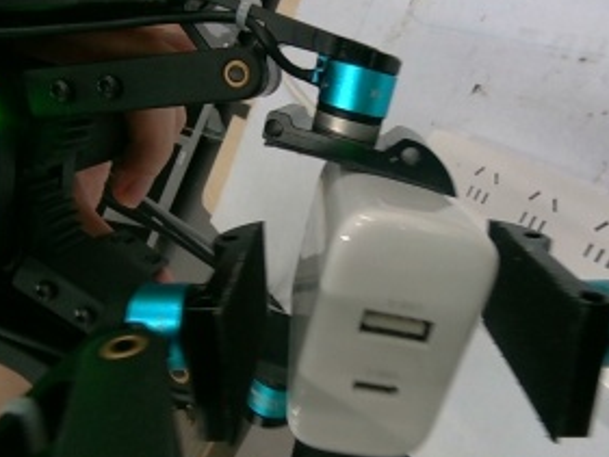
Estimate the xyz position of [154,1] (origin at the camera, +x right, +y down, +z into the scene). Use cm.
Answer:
(-3.7, -5.6, 11.7)

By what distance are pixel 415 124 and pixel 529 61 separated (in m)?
0.098

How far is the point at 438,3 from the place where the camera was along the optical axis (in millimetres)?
391

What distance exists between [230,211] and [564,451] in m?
0.440

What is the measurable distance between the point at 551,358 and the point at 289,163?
1.474 feet

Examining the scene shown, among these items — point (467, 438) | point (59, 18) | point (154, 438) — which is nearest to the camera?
point (154, 438)

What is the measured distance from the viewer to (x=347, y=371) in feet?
0.352

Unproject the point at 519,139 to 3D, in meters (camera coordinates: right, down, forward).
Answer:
(0.145, -0.060, 0.311)

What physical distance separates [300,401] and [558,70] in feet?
0.958

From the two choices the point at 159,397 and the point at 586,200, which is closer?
the point at 159,397

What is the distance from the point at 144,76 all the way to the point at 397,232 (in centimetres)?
7.7

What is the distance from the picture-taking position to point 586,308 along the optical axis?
2.85 inches

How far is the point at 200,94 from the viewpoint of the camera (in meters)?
0.123

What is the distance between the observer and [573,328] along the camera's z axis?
0.245 ft

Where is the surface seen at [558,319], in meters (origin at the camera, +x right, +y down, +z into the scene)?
(0.044, 0.016, 0.079)

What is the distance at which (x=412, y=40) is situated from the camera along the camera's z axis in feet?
1.328

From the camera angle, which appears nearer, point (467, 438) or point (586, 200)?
point (586, 200)

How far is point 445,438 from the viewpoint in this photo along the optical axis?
0.312 m

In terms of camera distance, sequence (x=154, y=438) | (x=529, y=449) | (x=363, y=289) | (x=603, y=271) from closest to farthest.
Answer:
(x=154, y=438) → (x=363, y=289) → (x=603, y=271) → (x=529, y=449)

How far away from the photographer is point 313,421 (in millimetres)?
111

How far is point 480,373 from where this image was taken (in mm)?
302

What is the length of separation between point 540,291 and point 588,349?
0.046ft

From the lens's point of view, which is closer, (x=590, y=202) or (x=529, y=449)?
(x=590, y=202)
